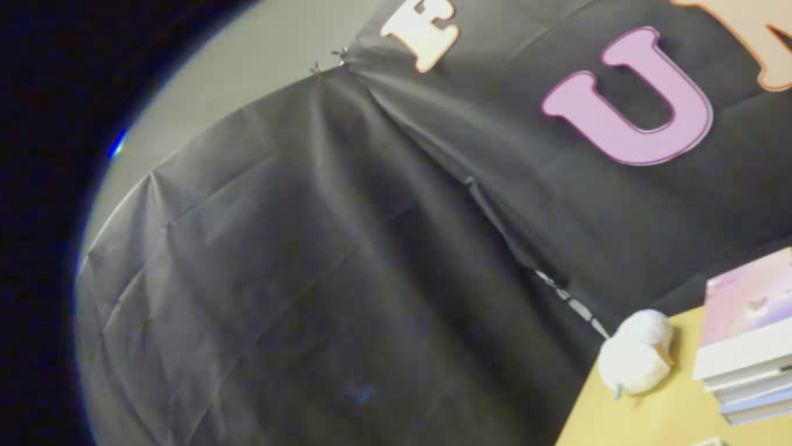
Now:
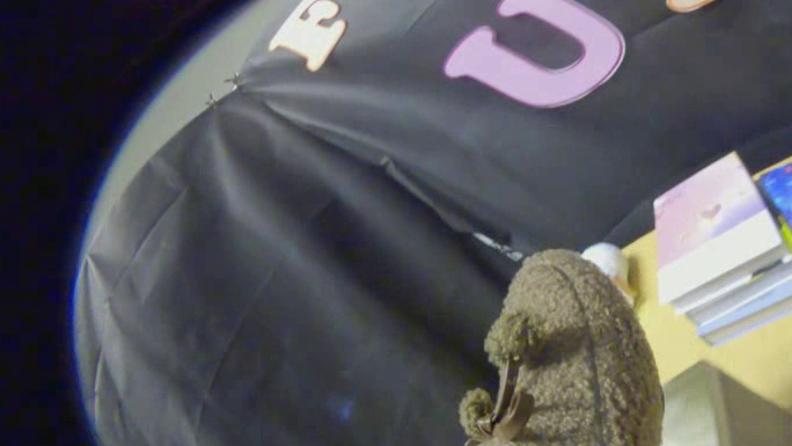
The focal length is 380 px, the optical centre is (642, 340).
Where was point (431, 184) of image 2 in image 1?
[508, 214]
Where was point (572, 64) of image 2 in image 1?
[660, 127]
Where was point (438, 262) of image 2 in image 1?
[497, 288]
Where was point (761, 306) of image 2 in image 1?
[782, 398]
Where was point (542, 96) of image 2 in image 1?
[626, 153]
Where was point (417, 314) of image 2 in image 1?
[465, 333]
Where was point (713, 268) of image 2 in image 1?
[747, 356]
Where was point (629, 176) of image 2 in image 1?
[690, 246]
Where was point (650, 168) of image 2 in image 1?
[711, 242]
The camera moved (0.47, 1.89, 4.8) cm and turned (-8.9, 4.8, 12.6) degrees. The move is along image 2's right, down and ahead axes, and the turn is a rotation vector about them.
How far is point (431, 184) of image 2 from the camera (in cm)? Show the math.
Match in image 1: (508, 214)
Lens distortion: too large to triangulate
Depth by eye ≈ 72.7 cm
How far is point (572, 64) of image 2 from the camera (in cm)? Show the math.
Match in image 1: (660, 127)
Lens distortion: too large to triangulate
Depth by eye ≈ 48.8 cm
